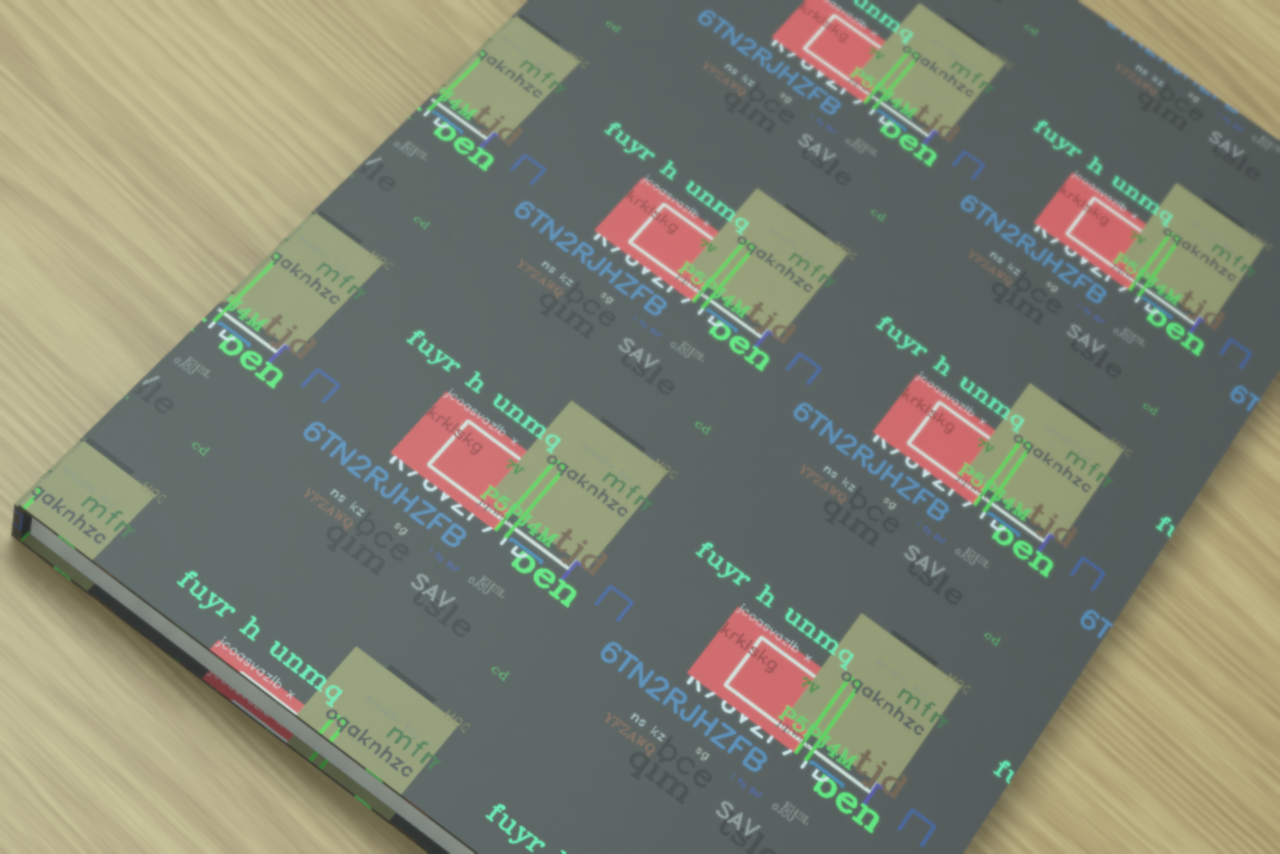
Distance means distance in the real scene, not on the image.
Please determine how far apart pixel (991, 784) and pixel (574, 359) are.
4.2 in
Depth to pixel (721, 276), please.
19.7 in
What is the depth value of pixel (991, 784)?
18.1 in
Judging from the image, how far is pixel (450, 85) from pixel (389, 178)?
1.0 in
